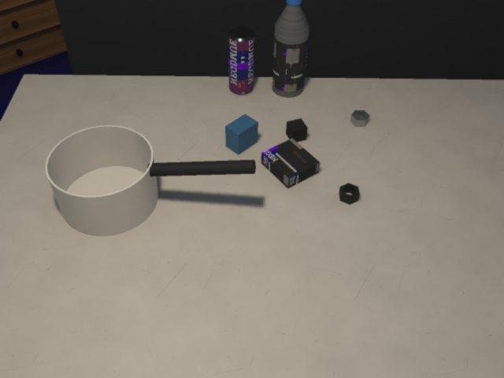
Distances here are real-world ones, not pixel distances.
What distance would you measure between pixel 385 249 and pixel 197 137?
420 millimetres

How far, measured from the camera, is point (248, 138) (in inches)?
40.75

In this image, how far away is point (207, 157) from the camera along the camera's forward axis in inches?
40.77

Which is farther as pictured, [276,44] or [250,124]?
[276,44]

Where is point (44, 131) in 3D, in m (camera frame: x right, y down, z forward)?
(-0.405, -0.111, 1.082)

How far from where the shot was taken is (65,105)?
1.14 meters

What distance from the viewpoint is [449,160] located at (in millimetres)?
1040

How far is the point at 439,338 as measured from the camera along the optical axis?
78.1 centimetres

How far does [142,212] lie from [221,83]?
0.41 m

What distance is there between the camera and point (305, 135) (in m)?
1.07

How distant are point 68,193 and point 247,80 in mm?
471

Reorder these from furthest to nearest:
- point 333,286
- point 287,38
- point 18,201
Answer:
1. point 287,38
2. point 18,201
3. point 333,286

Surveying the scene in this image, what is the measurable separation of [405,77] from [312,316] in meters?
1.01

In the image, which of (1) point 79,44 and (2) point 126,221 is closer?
(2) point 126,221

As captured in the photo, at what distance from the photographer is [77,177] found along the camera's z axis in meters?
0.98

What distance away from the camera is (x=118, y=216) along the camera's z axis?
87.5 cm

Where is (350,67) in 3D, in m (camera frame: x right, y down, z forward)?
(0.279, -0.347, 1.578)
